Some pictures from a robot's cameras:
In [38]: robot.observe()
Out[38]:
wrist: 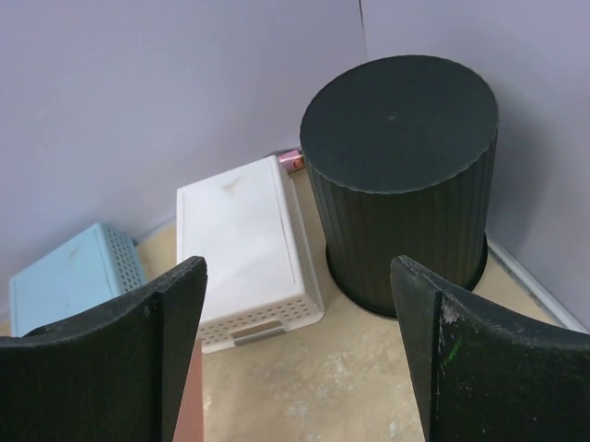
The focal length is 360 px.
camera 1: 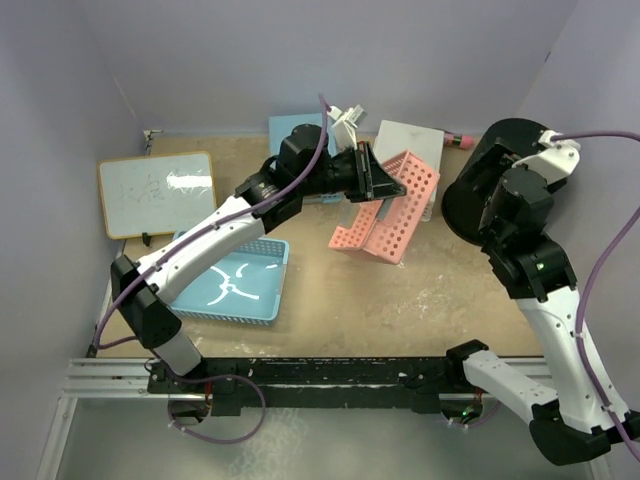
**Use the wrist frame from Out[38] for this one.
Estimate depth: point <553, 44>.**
32.6cm

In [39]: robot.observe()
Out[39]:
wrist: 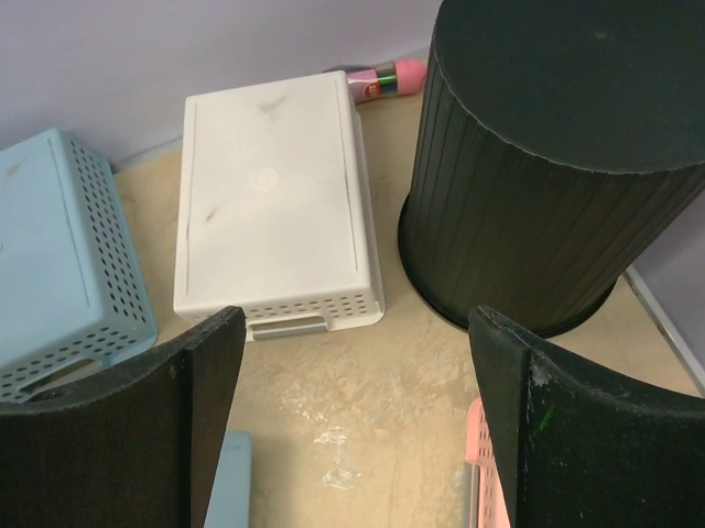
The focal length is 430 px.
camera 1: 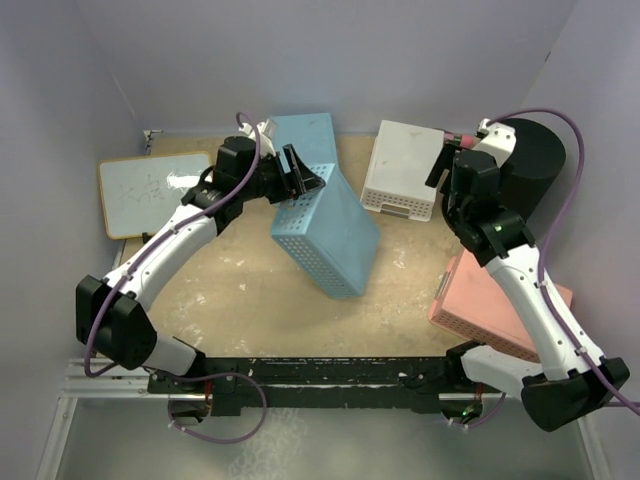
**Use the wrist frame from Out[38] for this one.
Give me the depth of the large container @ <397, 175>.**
30.6cm

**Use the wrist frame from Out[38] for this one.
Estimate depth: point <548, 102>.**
36.3cm

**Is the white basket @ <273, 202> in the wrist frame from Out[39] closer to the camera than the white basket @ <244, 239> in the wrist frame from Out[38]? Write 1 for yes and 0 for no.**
1

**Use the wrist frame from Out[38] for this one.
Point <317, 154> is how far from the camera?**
34.1cm

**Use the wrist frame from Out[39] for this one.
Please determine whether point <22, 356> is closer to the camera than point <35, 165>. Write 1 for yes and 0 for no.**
1

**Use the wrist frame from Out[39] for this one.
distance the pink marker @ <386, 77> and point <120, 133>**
35.7cm

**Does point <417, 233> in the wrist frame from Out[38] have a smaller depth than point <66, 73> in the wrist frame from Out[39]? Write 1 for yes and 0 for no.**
1

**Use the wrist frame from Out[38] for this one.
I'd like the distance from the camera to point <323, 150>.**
34.2cm

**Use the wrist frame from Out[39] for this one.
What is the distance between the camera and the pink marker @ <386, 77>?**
54.2cm

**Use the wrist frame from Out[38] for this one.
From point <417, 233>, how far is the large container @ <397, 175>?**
6.7cm

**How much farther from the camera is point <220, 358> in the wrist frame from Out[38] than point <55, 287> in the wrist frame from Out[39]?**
12.2cm

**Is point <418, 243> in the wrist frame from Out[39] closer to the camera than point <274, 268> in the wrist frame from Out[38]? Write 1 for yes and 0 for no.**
1

